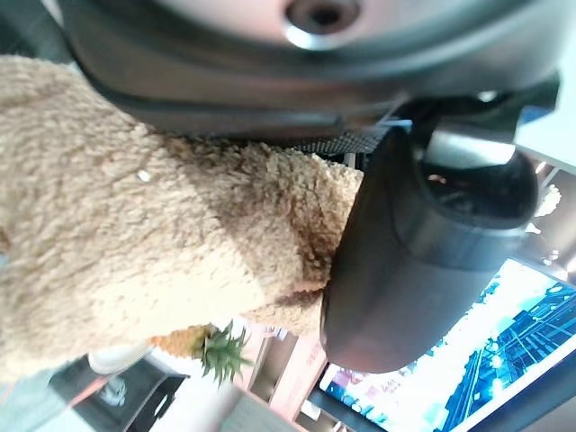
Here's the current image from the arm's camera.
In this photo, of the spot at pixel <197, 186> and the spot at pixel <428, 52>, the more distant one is the spot at pixel <197, 186>.
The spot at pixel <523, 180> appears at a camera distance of 54 mm.
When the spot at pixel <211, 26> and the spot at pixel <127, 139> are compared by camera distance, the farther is the spot at pixel <127, 139>.
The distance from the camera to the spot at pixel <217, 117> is 61 mm.
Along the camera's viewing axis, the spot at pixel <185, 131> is 68 mm out.
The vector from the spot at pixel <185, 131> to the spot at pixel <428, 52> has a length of 55 mm.
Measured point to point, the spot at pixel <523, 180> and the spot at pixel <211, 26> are 64 mm apart.
